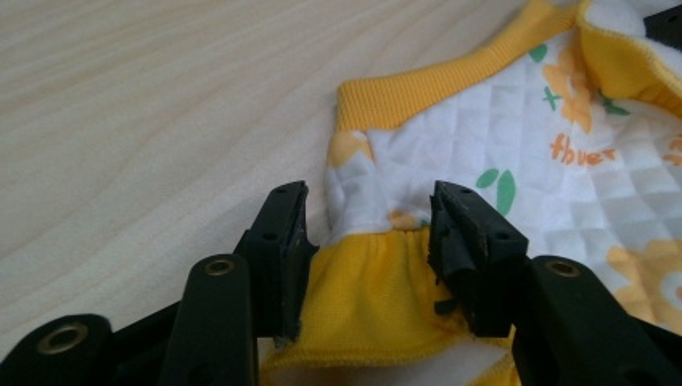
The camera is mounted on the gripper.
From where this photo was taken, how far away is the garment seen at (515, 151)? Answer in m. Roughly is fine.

0.12

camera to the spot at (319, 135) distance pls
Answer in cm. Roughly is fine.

13

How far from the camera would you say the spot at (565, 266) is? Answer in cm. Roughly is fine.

7

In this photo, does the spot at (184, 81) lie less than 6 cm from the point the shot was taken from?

nope

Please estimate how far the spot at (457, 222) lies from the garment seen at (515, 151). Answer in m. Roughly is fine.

0.05

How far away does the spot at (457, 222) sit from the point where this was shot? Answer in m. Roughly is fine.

0.08

